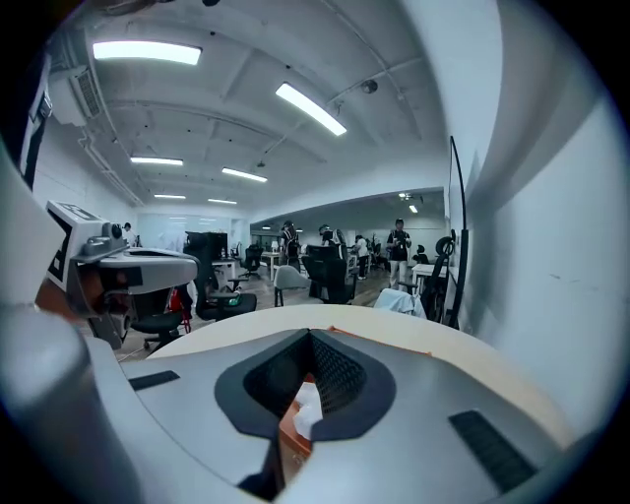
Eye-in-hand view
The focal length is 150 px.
[INFO] farthest of the point at (329, 280) and the point at (255, 190): the point at (255, 190)
[INFO] nearest to cam (the point at (297, 202)|the point at (207, 252)): the point at (207, 252)
[INFO] distance from camera to the point at (334, 154): 323cm
[INFO] closest between the point at (295, 236) and the point at (291, 169): the point at (295, 236)
